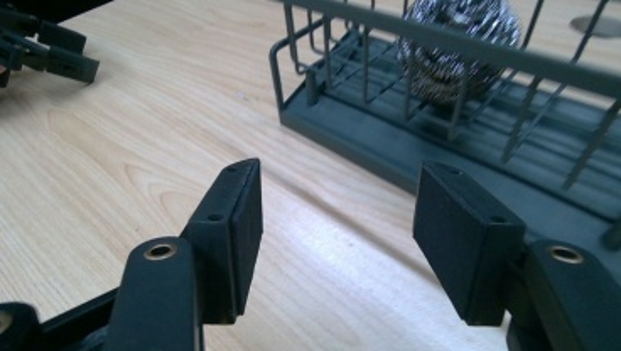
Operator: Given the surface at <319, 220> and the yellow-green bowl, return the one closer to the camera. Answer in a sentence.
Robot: I don't see a yellow-green bowl.
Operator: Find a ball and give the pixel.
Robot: <471, 9>
